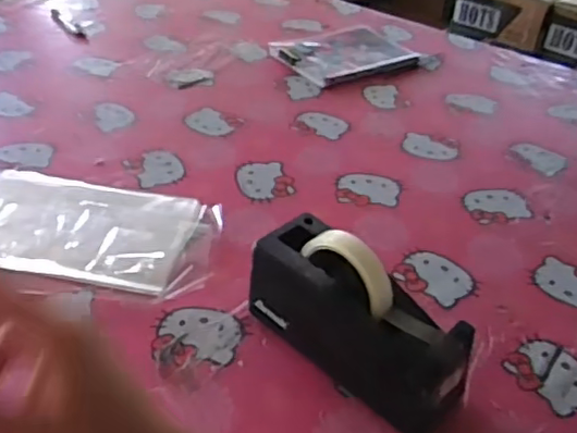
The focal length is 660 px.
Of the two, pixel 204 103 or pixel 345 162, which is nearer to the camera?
pixel 345 162

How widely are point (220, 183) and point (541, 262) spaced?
1.262ft

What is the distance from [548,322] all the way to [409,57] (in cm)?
62.2

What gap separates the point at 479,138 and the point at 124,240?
0.53 meters

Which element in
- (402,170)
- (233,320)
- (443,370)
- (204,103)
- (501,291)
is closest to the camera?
(443,370)

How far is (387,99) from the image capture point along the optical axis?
3.406 ft

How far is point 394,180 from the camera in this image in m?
0.85

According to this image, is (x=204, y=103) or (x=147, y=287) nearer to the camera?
(x=147, y=287)

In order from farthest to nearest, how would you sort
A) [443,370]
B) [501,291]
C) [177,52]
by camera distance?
1. [177,52]
2. [501,291]
3. [443,370]

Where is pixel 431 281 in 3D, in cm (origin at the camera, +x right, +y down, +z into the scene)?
(15.3, 6.9, 71.2)

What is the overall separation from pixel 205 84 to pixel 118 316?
514 mm

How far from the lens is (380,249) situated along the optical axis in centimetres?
73.5

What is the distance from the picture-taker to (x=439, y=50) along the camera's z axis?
3.974 ft

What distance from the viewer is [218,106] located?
0.98m

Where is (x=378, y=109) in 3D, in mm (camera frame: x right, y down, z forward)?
(137, -164, 1020)

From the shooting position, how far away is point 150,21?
1.23 m

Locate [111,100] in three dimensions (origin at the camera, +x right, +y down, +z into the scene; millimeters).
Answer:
(-261, -171, 967)

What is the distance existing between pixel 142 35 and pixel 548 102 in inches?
27.32

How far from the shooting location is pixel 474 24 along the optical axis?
1.93m

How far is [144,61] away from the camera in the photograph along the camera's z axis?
3.539ft

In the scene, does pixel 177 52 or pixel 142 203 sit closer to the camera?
pixel 142 203

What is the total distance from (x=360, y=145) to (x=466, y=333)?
44.0 centimetres

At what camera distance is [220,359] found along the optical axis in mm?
602
